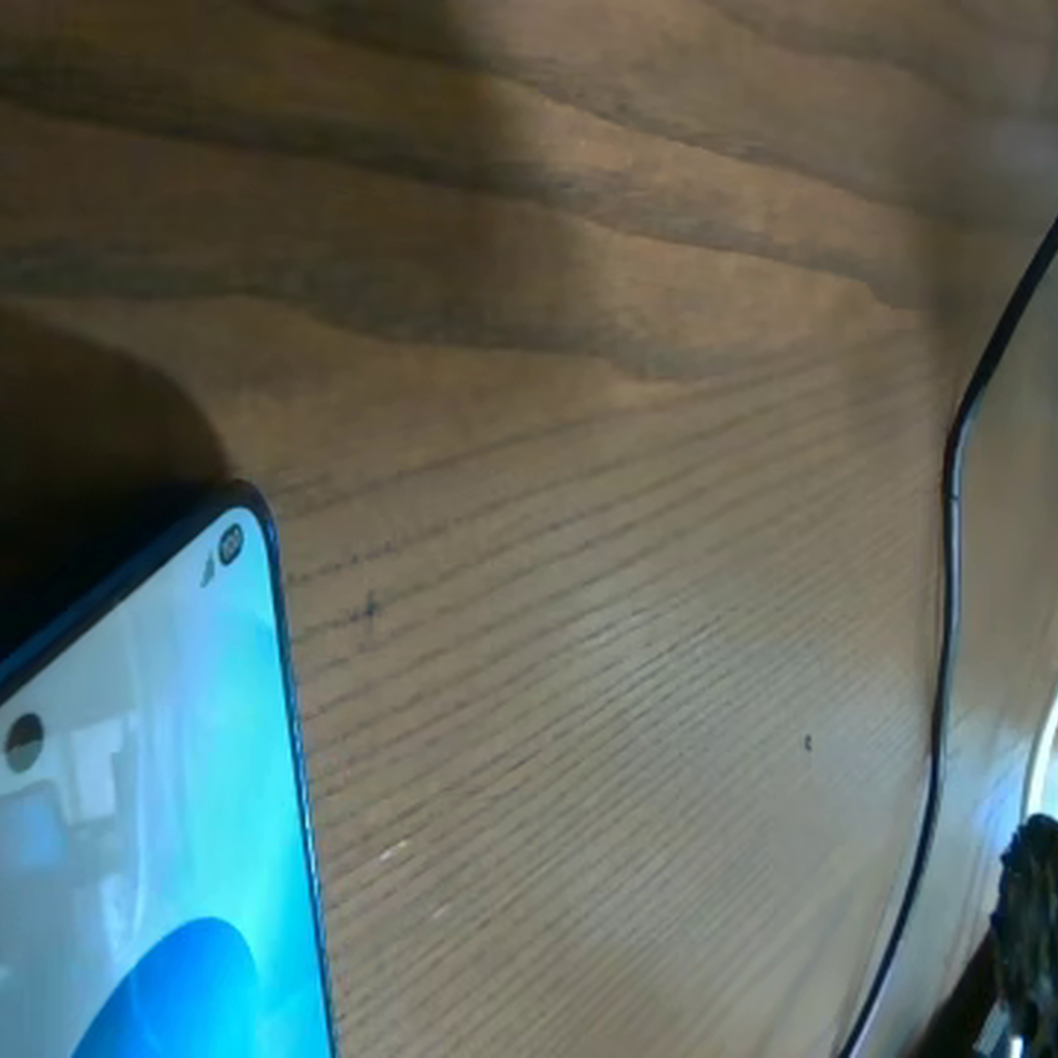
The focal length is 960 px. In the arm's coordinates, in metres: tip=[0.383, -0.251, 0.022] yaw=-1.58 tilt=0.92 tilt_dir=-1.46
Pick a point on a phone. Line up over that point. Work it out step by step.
Phone: at (39, 897)
Spot straight below the gripper: (354, 744)
Offset right in the picture ~ -0.040 m
Offset up in the picture ~ 0.012 m (measured in the arm's xy plane; from this camera angle, the point appears below the landing spot)
Picture right, in the arm's axes = (cos(yaw), sin(yaw)) = (cos(-1.58), sin(-1.58)) = (-0.009, -1.000)
Picture up, in the arm's axes = (-sin(yaw), cos(yaw)) = (1.000, -0.009)
Move = offset right * picture right + offset up * picture up = -0.040 * (-0.009, -1.000) + 0.012 * (1.000, -0.009) = (0.012, 0.040) m
Goal = tip + move = (0.383, -0.251) + (0.012, 0.040) = (0.395, -0.211) m
Length of the move = sqrt(0.012**2 + 0.040**2) = 0.042 m
Lined up already (within 0.02 m)? 0.042 >= 0.02, so no
